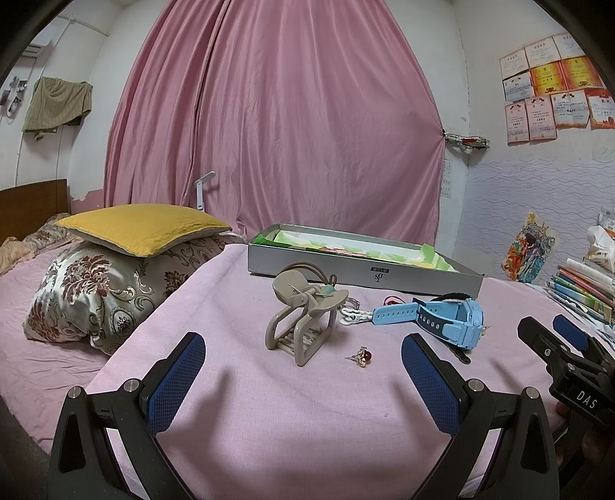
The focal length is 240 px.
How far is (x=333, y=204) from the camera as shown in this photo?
53.99 inches

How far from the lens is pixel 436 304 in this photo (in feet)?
0.702

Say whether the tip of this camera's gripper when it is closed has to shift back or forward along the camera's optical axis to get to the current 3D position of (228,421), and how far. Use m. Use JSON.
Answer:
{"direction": "back", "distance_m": 0.032}

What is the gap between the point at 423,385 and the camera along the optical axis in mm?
83

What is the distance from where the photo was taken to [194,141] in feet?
4.038

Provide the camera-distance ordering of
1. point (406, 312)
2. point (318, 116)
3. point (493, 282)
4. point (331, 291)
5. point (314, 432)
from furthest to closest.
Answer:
point (318, 116) → point (493, 282) → point (406, 312) → point (331, 291) → point (314, 432)

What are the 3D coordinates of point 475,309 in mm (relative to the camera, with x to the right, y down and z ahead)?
(155, 37, 170)

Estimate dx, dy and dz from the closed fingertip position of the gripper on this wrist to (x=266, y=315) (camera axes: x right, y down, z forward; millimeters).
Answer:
(-34, 8, 77)

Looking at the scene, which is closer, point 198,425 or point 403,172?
point 198,425

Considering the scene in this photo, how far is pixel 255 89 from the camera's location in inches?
44.85

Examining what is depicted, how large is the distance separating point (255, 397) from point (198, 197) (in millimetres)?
1460

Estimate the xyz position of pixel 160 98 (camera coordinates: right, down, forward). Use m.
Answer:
(-1.012, -1.197, 1.118)

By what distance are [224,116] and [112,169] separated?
3.257 feet

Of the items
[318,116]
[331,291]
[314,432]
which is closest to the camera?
[314,432]

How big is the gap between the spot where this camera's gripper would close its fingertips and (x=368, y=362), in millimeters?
67

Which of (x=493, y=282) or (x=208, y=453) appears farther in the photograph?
(x=493, y=282)

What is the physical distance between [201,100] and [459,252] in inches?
78.96

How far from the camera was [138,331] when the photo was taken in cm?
14.8

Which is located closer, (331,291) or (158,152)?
(331,291)

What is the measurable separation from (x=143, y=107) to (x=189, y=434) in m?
1.970

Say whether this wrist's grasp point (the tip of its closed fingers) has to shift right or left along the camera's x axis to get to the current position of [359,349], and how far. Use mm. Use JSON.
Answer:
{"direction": "right", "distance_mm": 41}

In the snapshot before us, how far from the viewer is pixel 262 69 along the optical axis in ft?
3.549

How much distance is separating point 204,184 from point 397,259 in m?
1.324

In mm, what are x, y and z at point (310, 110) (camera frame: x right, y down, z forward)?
(41, -928, 1178)

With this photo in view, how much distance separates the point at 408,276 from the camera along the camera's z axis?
282 millimetres

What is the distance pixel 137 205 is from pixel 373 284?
719 mm

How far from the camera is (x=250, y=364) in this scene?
0.475 feet
